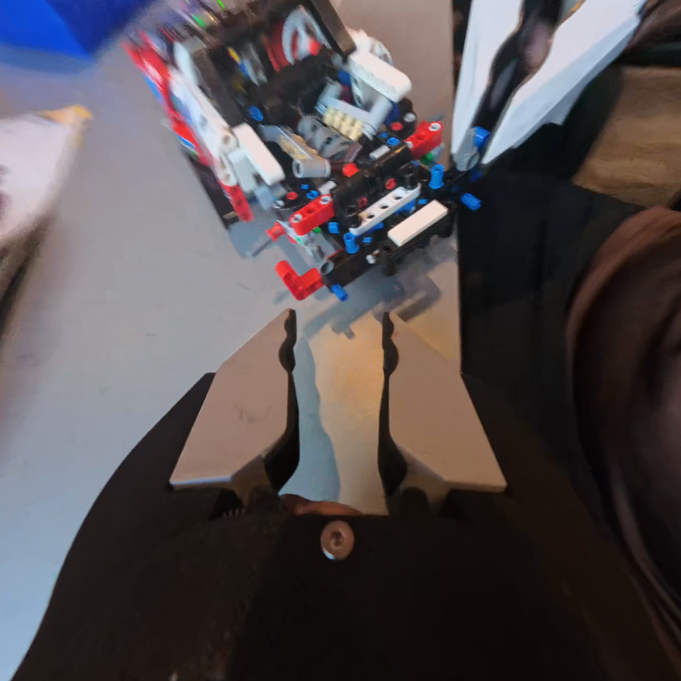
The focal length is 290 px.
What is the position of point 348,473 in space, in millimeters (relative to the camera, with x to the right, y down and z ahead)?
(4, 67, 144)

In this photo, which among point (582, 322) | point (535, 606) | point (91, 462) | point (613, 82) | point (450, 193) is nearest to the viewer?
point (535, 606)

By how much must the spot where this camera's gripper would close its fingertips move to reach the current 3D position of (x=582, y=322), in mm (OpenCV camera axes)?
(184, 2, 65)

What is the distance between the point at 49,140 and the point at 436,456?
42.5cm

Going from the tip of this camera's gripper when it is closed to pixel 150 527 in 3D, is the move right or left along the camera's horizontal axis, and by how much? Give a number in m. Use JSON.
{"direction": "left", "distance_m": 0.036}

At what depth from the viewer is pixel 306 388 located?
0.531 feet

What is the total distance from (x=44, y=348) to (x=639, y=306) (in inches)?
15.32

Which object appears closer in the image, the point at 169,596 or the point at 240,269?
the point at 169,596

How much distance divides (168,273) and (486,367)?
0.252 meters

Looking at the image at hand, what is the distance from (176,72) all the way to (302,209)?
0.122 metres

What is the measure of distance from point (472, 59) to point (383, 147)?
52mm

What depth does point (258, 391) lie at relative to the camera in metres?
0.086

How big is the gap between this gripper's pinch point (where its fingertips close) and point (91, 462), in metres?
0.167

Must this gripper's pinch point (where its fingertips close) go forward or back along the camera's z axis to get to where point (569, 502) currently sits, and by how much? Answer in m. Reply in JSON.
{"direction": "back", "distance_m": 0.093}

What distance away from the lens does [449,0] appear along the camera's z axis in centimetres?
26.1

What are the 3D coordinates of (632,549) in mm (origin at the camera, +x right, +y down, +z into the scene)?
(170, 122, 166)

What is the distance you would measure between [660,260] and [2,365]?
452 millimetres

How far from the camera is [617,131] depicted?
3.289 ft

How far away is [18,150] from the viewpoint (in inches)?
10.80

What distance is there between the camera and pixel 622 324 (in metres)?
0.182

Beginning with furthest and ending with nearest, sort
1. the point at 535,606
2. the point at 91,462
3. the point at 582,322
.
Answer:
the point at 582,322, the point at 91,462, the point at 535,606

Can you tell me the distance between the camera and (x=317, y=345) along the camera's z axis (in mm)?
169

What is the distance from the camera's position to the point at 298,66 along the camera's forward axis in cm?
14.3

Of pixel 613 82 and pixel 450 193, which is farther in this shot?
pixel 613 82

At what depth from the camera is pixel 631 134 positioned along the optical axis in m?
0.989

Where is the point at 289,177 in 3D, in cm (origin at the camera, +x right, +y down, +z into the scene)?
(-2.8, -8.9, 15.5)

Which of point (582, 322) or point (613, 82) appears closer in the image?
point (582, 322)
